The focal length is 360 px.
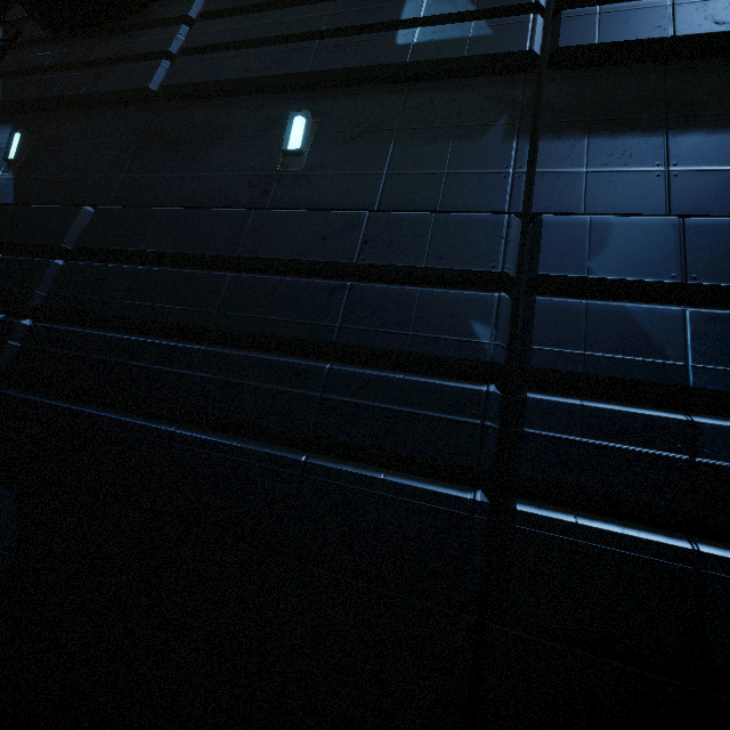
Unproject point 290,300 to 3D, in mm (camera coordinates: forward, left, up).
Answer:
(4000, 819, 706)

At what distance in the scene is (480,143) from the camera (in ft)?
14.6

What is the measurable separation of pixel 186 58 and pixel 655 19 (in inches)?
267

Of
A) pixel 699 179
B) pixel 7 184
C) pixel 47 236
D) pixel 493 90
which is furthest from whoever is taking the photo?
pixel 7 184

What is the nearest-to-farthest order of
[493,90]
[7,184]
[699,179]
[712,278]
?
[712,278] < [699,179] < [493,90] < [7,184]

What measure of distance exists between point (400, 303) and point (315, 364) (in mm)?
1057

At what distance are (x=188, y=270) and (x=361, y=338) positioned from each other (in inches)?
97.3

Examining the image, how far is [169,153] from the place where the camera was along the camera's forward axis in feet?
18.8

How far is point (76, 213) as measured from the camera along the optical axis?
5.38m

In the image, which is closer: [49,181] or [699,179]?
[699,179]

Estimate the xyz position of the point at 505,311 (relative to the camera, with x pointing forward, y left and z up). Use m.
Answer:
(3.45, -1.33, 0.50)

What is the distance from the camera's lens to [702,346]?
2.95m

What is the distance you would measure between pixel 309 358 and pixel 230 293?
51.2 inches

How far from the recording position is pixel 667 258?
3.25m

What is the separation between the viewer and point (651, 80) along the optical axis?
13.8 ft

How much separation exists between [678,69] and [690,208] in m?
1.97

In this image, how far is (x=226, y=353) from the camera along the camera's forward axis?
3.95 metres

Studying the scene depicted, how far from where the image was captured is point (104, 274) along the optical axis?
15.8 ft

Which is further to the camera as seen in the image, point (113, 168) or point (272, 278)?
point (113, 168)

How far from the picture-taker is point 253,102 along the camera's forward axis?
571 centimetres

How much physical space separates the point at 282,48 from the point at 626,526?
751cm

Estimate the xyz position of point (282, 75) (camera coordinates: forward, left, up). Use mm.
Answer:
(5449, 1235, 4317)

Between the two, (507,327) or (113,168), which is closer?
(507,327)
